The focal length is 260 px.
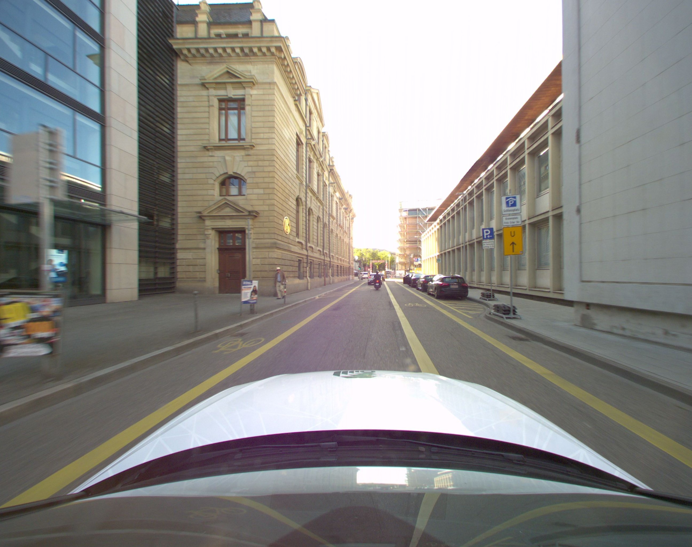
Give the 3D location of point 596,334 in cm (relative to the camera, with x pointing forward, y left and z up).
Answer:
(595, -565, -142)

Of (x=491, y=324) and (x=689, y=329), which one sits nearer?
(x=689, y=329)

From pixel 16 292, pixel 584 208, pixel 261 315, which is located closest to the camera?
pixel 16 292

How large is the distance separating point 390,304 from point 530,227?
871 centimetres

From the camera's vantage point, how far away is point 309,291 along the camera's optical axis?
19.9 m

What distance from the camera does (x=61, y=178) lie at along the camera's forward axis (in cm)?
372

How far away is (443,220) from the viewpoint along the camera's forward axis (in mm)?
33196

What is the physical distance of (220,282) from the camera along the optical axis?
1639 centimetres

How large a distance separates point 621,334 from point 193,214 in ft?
63.9

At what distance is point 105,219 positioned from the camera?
432 inches

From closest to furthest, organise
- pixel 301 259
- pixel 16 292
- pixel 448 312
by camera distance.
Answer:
1. pixel 16 292
2. pixel 448 312
3. pixel 301 259

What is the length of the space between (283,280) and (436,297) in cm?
916

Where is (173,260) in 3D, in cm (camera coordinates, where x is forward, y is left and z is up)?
(1577, 1083, 71)

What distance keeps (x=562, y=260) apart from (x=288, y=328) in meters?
7.91

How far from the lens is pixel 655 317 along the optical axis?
522 centimetres

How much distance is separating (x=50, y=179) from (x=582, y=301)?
36.3 ft

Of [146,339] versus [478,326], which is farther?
[478,326]

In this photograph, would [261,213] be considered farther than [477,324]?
Yes

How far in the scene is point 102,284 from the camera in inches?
440

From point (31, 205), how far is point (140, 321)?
246 inches

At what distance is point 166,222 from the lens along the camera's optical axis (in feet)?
52.2

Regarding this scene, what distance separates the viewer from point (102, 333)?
5.65m

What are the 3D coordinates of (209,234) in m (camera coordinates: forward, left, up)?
(15.80, 8.65, 2.22)
